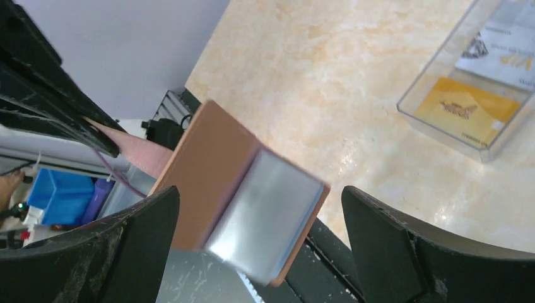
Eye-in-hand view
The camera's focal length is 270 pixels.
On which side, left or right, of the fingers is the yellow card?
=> right
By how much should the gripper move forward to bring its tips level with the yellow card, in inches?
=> approx. 5.3 inches
